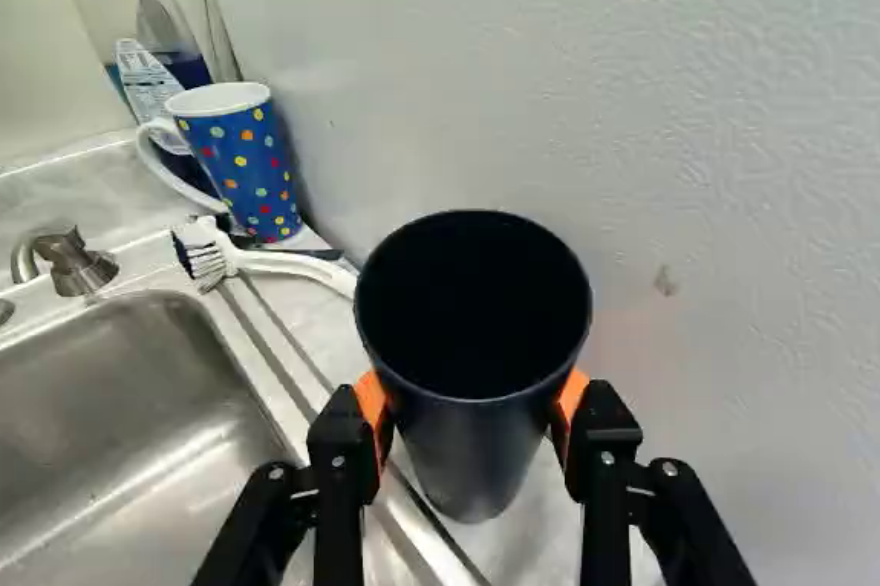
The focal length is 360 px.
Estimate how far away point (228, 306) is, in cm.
34.5
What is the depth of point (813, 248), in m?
0.103
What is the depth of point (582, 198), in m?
0.153
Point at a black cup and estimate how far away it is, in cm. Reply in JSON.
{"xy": [473, 297], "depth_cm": 15.6}
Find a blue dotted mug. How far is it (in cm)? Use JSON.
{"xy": [225, 121], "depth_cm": 31.1}
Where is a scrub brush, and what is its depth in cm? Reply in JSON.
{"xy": [211, 259], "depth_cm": 34.0}
